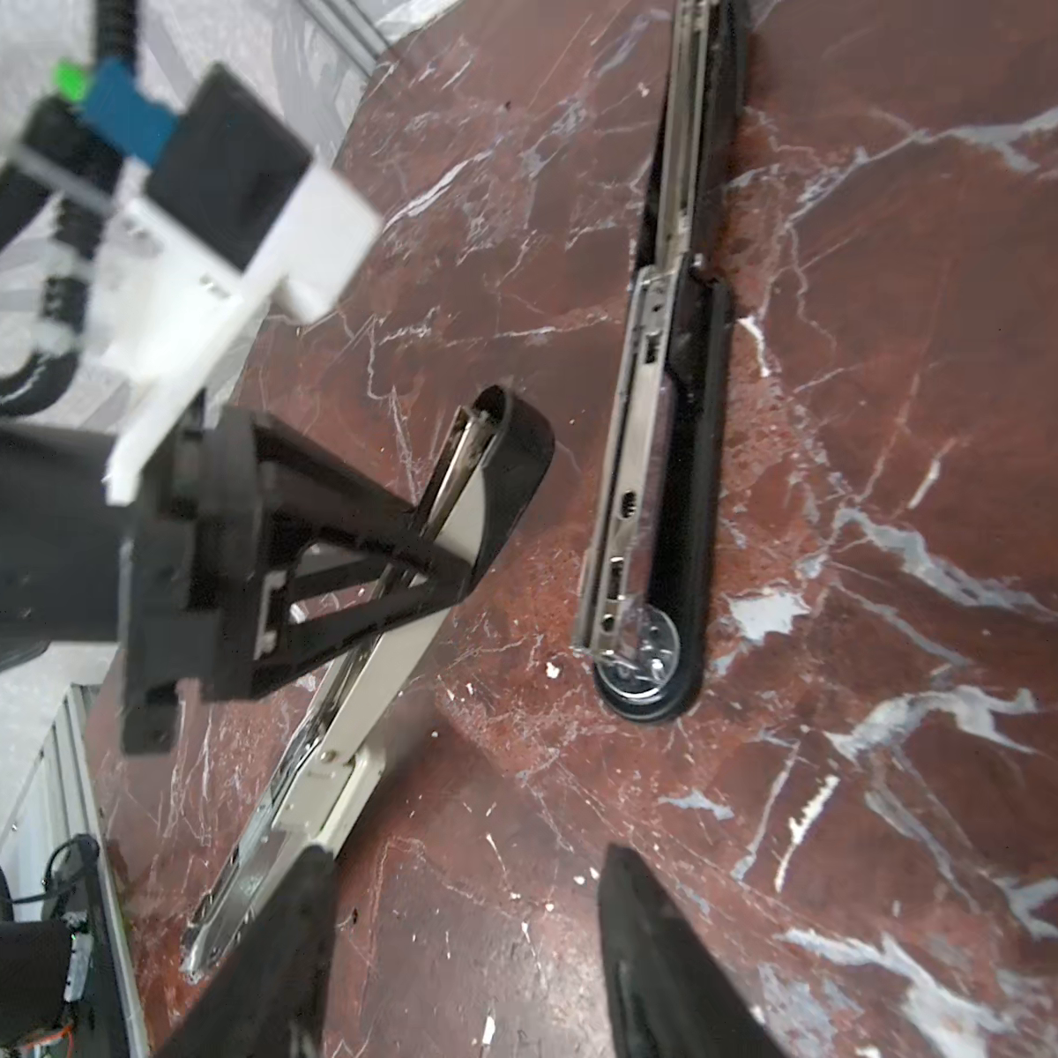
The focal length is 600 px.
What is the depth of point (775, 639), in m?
0.176
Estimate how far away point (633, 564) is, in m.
0.183
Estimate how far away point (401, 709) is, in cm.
27.8
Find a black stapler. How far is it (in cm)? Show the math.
Location: (669, 459)
Opposite edges: (623, 355), (728, 364)
Span in pixels = sqrt((728 - 623)^2 + (364 - 355)^2) = 105 px
Physical span: about 3.7 cm
Distance = focal length * physical span / span in pixels = 600 * 3.7 / 105 = 21.1 cm
